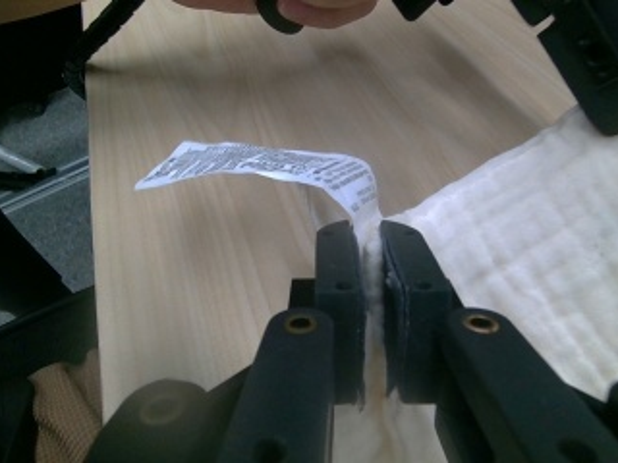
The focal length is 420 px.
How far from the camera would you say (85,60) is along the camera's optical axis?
25.8 cm

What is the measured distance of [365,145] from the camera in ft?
0.59

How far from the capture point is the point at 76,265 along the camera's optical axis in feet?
3.43

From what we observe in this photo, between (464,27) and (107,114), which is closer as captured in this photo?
(464,27)

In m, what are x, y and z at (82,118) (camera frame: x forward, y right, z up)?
(1.362, -0.720, 0.360)

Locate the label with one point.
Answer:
(257, 164)

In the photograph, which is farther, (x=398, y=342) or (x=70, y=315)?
(x=70, y=315)

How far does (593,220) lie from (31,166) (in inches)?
57.63

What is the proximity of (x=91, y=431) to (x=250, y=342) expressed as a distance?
14.1 cm

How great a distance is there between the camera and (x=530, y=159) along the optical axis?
0.491ft

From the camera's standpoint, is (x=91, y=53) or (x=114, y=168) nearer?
(x=114, y=168)

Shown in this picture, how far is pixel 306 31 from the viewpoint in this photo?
234mm

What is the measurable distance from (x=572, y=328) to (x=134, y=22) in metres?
0.30

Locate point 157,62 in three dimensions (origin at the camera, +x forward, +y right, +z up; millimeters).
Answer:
(250, -89, 100)

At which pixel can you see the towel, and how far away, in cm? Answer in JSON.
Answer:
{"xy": [576, 251], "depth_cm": 11.6}

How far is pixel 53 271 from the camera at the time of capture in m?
0.40

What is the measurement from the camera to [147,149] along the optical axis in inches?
8.23

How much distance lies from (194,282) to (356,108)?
0.344 ft

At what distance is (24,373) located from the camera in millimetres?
332
